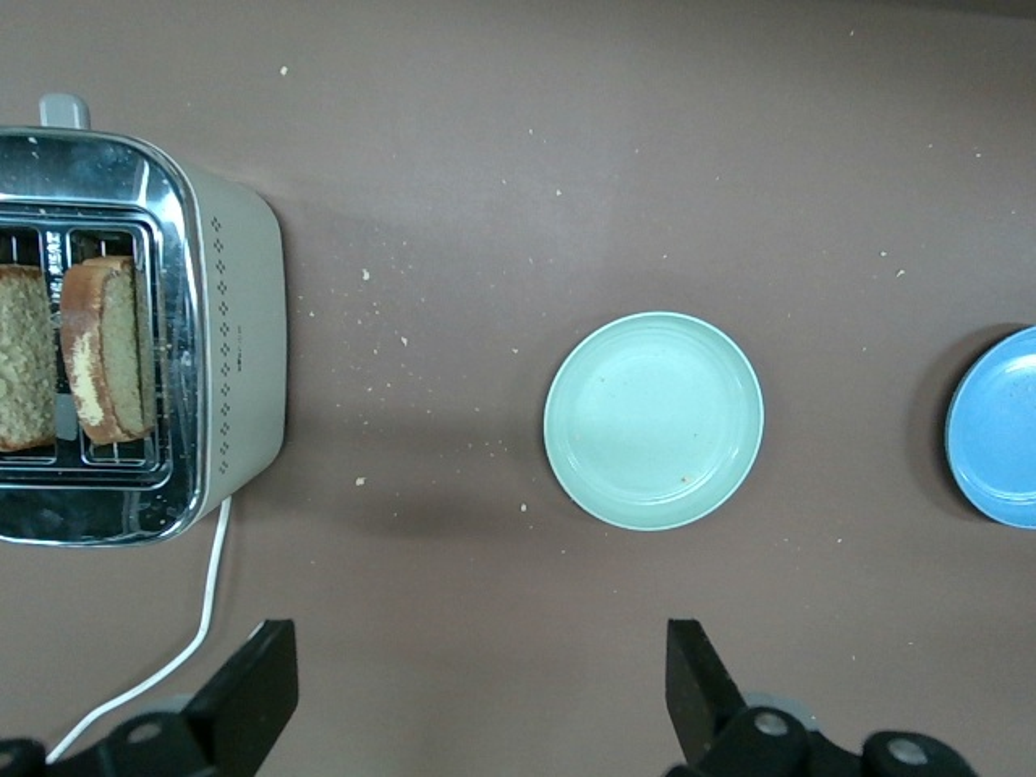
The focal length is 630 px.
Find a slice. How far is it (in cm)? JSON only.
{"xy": [26, 335], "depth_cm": 36.5}
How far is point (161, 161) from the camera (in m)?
0.352
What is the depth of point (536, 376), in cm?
56.7
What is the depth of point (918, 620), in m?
0.629
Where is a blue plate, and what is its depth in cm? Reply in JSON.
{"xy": [991, 424], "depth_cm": 59.5}
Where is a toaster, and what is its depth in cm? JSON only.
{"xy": [84, 193], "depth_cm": 34.9}
